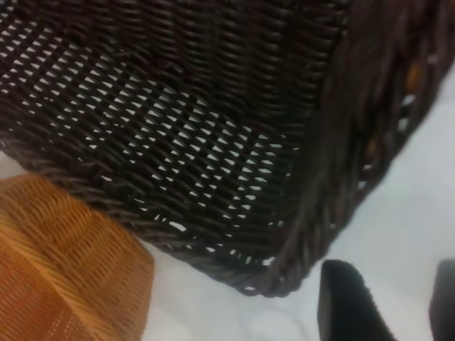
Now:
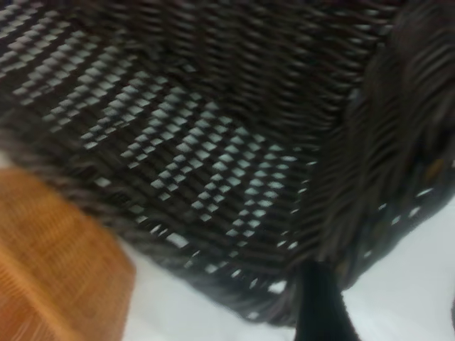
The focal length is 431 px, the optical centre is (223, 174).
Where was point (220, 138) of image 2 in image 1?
[210, 132]
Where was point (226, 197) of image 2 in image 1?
[220, 184]
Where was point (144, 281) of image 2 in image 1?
[162, 270]
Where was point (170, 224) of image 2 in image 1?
[169, 212]
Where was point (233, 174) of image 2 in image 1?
[226, 163]
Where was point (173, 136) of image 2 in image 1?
[166, 133]
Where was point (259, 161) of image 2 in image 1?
[249, 150]
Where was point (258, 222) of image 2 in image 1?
[250, 206]
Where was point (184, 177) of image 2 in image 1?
[180, 169]
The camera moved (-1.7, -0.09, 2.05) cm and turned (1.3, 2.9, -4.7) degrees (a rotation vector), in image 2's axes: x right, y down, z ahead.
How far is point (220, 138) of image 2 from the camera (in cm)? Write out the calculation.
In image 1: (210, 132)
Lens distortion: small
With the camera's turn undone = (210, 132) rotated by (-1.3, -2.9, 4.7) degrees = (191, 140)
Shift in x = 191 - 220 = -29 px
Pixels from centre = 191 - 223 = -32 px
Depth = (focal length * move right - pixels from centre * move ahead) / shift = (431 * (-1.7) - (-32) * 2.05) / (-29) = (-732.7 - (-65.6)) / (-29) = -667.1 / (-29) = 23.0 cm
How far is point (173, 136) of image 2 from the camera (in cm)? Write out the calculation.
In image 1: (166, 133)
Lens distortion: small
With the camera's turn undone = (166, 133) rotated by (-1.3, -2.9, 4.7) degrees = (147, 137)
Shift in x = 147 - 173 = -26 px
Pixels from centre = 147 - 223 = -76 px
Depth = (focal length * move right - pixels from centre * move ahead) / shift = (431 * (-1.7) - (-76) * 2.05) / (-26) = (-732.7 - (-155.8)) / (-26) = -576.9 / (-26) = 22.2 cm
